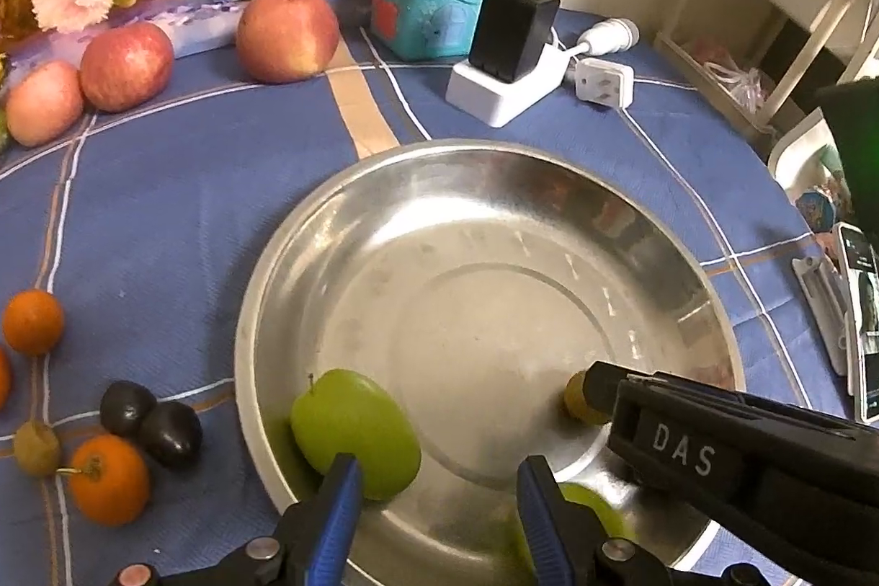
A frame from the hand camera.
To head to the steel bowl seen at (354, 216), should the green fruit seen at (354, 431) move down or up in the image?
up
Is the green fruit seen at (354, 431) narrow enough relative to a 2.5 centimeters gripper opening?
No
